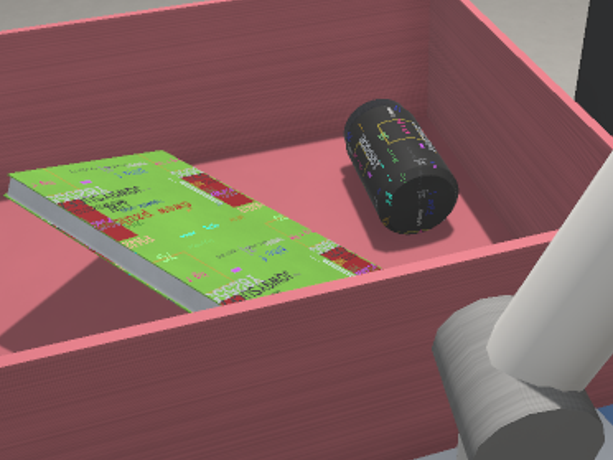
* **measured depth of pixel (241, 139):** 78.1 cm
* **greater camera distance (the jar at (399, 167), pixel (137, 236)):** the jar at (399, 167)
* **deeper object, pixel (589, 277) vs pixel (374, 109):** pixel (374, 109)
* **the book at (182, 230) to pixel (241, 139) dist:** 24.9 cm
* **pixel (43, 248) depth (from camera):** 69.3 cm
